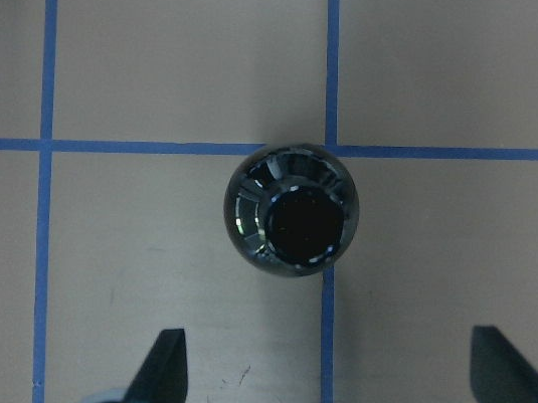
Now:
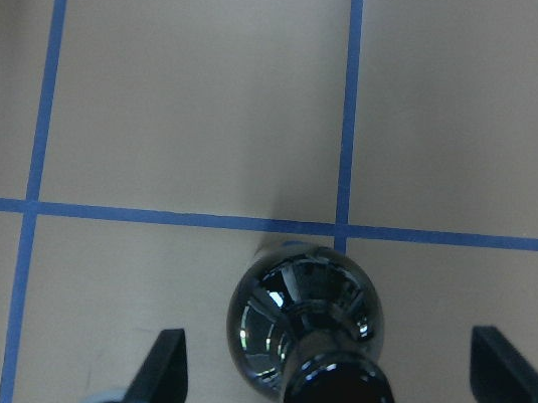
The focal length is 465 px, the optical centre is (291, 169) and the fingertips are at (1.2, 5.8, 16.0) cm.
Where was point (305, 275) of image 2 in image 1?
[288, 163]
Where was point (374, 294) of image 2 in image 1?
[353, 188]
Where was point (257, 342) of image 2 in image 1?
[252, 226]
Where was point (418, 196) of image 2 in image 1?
[402, 115]
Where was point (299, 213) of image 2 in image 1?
[290, 136]
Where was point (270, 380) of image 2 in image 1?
[265, 254]
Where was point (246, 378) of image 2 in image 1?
[248, 257]
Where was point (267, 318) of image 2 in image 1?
[255, 201]
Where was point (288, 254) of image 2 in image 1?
[273, 149]
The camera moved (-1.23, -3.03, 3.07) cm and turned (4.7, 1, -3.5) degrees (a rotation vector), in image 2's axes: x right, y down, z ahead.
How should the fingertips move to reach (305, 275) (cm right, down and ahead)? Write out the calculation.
In image 1: (288, 163)
Lens distortion: small
With the camera's turn undone = (288, 163) rotated by (-4.7, -1, 3.5) degrees = (279, 201)
Shift in y = 201 - 275 = -74 px
Pixels from centre = 201 - 169 = 32 px
Depth = (focal length · move down - pixels from centre · move ahead) / shift = (465 · (-3.03) - 32 · 3.07) / (-74) = (-1408.95 - 98.24) / (-74) = -1507.19 / (-74) = 20.4 cm
Right of the camera = (x - centre x) · depth / focal length = (305 - 291) · 20.4 / 465 = 0.6 cm
Down from the camera = (y - centre y) · depth / focal length = (275 - 169) · 20.4 / 465 = 4.7 cm
Offset = (right, down, depth) - fingertips = (0.6, 4.7, 20.4) - (1.2, 5.8, 16.0) = (-0.6, -1.1, 4.4) cm
Between the fingers? no
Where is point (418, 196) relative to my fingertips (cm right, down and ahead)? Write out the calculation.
In image 1: (402, 115)
Lens distortion: small
With the camera's turn undone = (402, 115) rotated by (-4.7, -1, 3.5) degrees = (395, 160)
Shift in y = 160 - 196 = -36 px
Pixels from centre = 160 - 169 = -9 px
Depth = (focal length · move down - pixels from centre · move ahead) / shift = (465 · (-3.03) - (-9) · 3.07) / (-36) = (-1408.95 - (-27.63)) / (-36) = -1381.32 / (-36) = 38.4 cm
Right of the camera = (x - centre x) · depth / focal length = (418 - 291) · 38.4 / 465 = 10.5 cm
Down from the camera = (y - centre y) · depth / focal length = (196 - 169) · 38.4 / 465 = 2.2 cm
Offset = (right, down, depth) - fingertips = (10.5, 2.2, 38.4) - (1.2, 5.8, 16.0) = (9.3, -3.6, 22.4) cm
Between the fingers? no
